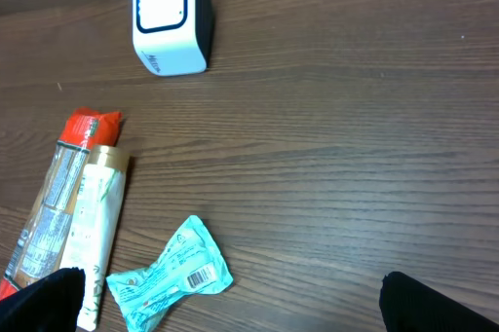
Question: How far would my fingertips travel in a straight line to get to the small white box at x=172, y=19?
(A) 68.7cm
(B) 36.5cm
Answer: (B) 36.5cm

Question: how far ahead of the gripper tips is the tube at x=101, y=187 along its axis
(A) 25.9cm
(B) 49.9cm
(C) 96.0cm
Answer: (A) 25.9cm

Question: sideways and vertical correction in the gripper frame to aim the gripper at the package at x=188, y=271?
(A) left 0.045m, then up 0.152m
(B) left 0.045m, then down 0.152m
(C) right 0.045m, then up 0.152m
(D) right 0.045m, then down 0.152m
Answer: (B) left 0.045m, then down 0.152m

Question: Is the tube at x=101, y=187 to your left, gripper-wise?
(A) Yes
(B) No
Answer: (A) Yes

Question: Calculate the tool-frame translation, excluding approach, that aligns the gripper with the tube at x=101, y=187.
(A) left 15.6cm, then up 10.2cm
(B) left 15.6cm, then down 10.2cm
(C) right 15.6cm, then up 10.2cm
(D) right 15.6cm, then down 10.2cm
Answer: (B) left 15.6cm, then down 10.2cm

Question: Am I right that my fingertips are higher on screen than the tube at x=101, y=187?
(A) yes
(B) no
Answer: (B) no

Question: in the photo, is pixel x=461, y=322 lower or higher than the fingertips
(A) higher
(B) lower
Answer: (B) lower

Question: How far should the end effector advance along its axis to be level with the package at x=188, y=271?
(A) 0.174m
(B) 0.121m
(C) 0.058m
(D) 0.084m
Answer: (A) 0.174m

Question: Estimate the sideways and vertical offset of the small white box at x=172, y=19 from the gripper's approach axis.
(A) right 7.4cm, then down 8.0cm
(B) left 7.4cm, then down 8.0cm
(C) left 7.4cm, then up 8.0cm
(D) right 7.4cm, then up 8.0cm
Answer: (C) left 7.4cm, then up 8.0cm

